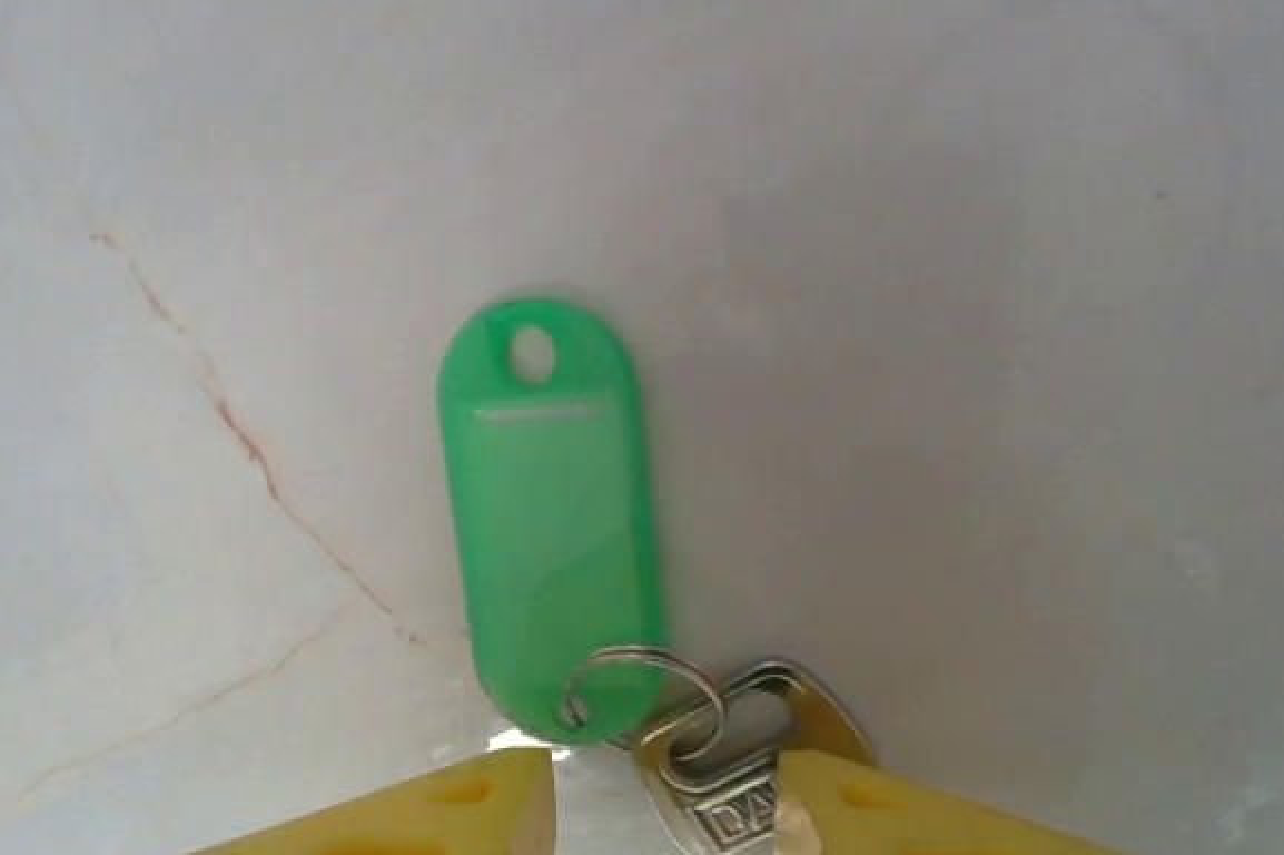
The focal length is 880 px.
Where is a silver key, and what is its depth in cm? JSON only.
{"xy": [731, 793], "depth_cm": 9.7}
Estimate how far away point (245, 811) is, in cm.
11.3
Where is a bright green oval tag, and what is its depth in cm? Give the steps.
Location: (548, 531)
Opposite edges: (527, 300), (580, 742)
Size in the image = √((580 − 527)² + (742 − 300)²) = 445 px
True size ≈ 4.9 cm
Distance = focal length × true size ÷ size in the image = 880 × 4.9 ÷ 445 = 9.7 cm
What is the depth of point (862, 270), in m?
0.08
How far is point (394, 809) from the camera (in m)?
0.08
